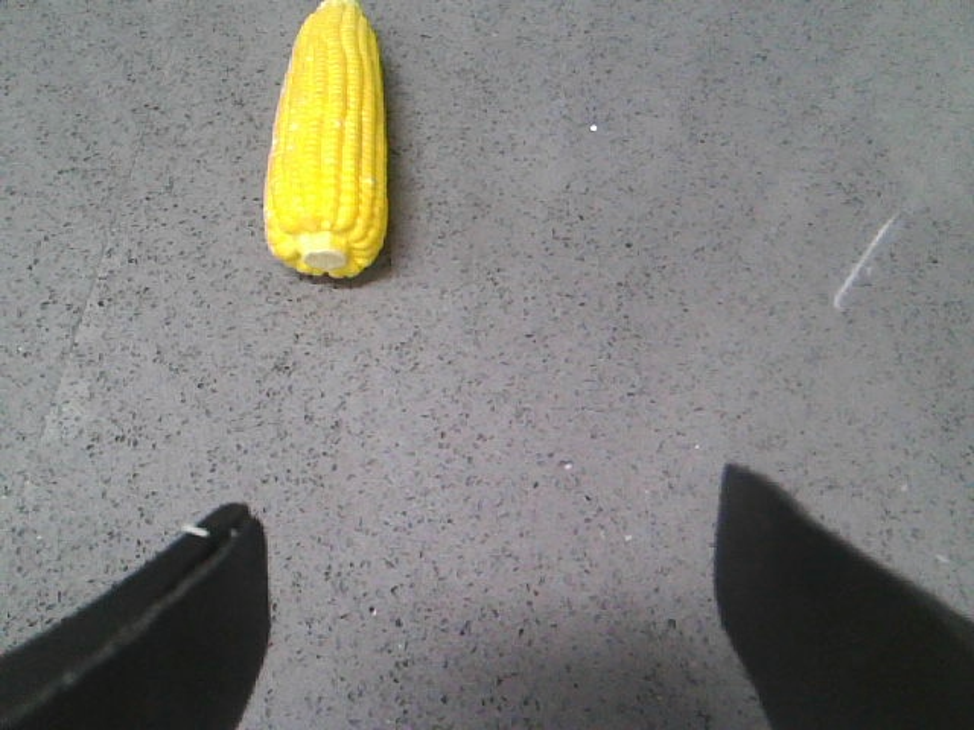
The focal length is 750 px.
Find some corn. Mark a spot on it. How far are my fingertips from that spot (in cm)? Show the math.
Where the fingertips would meet: at (501, 552), depth ~ 11.7 cm
Corn: at (327, 140), depth ~ 31.7 cm
Ahead = object depth - fingertip depth = 31.7 - 11.7 = 20.0 cm
Right of the fingertips ~ -6.8 cm
Down from the fingertips ~ -11.9 cm
Distance = sqrt(ahead**2 + right**2 + down**2) = sqrt(20.0**2 + (-6.8)**2 + (-11.9)**2) = 24.2 cm
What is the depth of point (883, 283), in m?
0.353
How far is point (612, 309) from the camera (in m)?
0.334
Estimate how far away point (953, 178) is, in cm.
39.7
